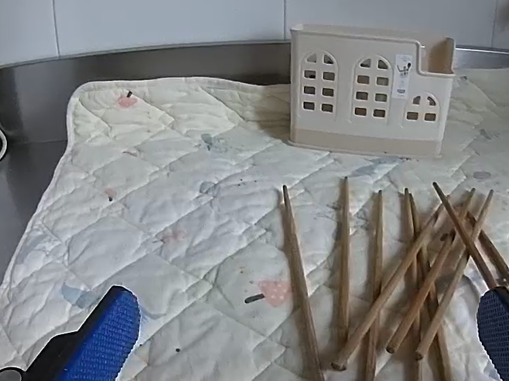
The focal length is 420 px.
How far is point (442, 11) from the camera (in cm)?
57.2
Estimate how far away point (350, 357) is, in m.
0.25
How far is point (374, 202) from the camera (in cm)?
40.9
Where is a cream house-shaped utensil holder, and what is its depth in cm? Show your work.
Location: (371, 93)
Endpoints: (291, 83), (449, 100)
Span in the image = sqrt((449 - 291)^2 + (100 - 83)^2) = 159 px
Physical span: about 18.6 cm
Depth = focal length * physical span / span in the image = 420 * 18.6 / 159 = 49.1 cm
